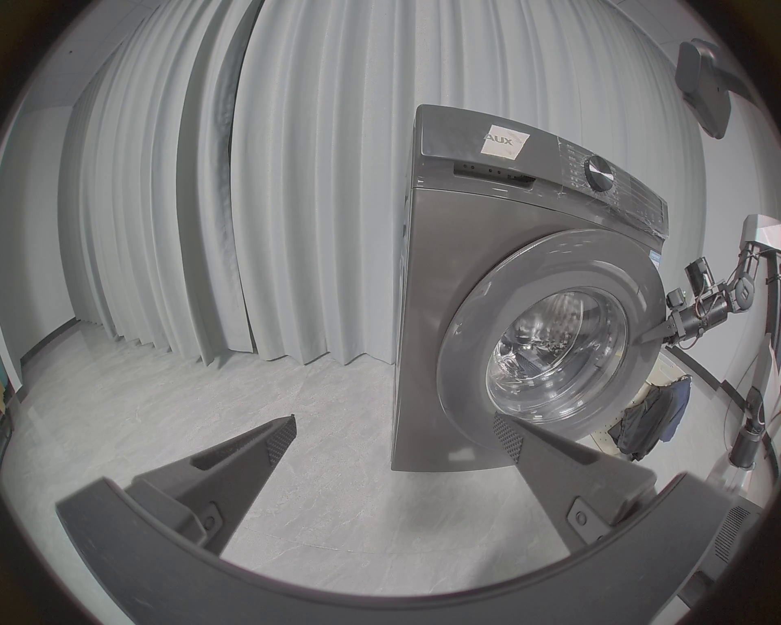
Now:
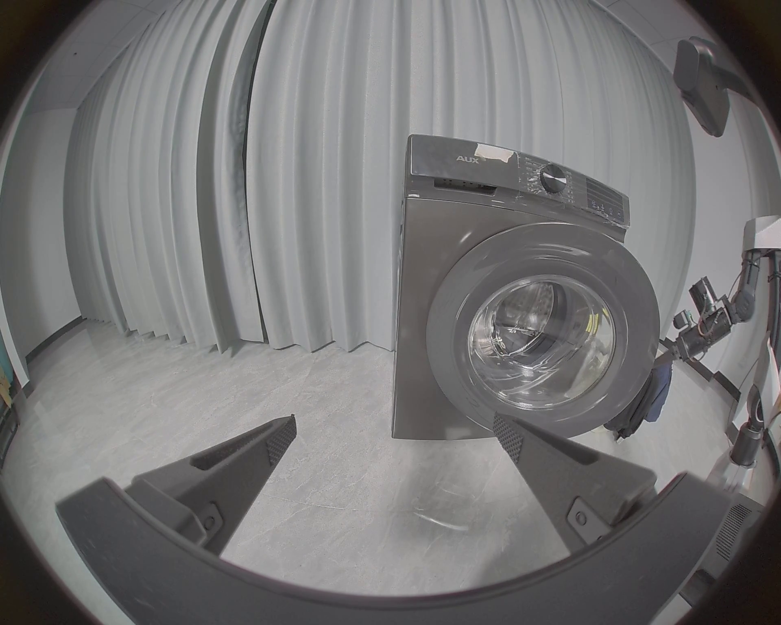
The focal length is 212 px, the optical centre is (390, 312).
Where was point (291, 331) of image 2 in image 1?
[281, 341]
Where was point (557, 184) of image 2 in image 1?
[604, 180]
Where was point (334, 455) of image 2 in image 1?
[327, 488]
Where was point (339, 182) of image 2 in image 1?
[334, 175]
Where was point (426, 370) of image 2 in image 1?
[433, 406]
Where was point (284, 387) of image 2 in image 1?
[273, 405]
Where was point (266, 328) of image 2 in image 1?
[254, 338]
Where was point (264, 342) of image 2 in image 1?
[253, 352]
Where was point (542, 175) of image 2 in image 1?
[587, 168]
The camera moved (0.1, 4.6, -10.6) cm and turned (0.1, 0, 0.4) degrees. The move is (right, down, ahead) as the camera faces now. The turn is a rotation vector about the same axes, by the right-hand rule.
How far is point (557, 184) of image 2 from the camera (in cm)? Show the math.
Match in image 1: (604, 180)
Lens distortion: too large to triangulate
Estimated depth ≈ 30.9 cm
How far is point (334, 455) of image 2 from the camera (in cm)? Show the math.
Match in image 1: (327, 488)
Lens distortion: too large to triangulate
Estimated depth ≈ 59.0 cm
